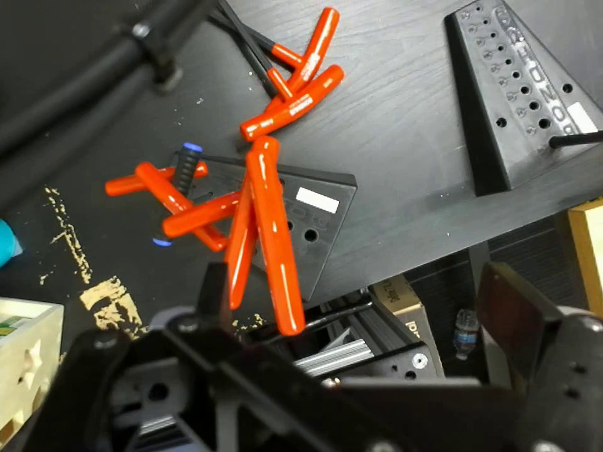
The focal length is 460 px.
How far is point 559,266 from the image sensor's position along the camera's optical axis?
1445 millimetres

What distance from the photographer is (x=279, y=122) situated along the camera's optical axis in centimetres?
47.1

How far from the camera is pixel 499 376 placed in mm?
1323

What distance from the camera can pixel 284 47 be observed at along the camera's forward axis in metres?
0.49

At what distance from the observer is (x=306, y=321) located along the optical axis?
58.7 centimetres

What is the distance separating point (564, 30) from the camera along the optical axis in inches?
21.20

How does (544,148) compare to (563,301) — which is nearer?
(544,148)

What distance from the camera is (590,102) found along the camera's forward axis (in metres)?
0.51

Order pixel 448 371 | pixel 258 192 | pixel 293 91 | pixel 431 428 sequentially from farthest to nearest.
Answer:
pixel 448 371 → pixel 293 91 → pixel 258 192 → pixel 431 428

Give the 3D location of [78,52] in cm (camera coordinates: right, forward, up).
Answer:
(-23.8, 47.5, 18.6)

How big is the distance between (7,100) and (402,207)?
44.9 centimetres

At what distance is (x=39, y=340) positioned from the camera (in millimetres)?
444

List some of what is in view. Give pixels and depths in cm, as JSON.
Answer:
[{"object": "black stand", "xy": [325, 222], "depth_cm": 48.8}]

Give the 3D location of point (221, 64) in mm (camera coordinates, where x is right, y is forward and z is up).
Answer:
(-88, 496, 176)

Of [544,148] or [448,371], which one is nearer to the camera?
[544,148]

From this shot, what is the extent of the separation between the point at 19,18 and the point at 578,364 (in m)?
0.56

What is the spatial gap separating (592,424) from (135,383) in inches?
3.61

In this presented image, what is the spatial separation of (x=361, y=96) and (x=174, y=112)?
0.21 metres
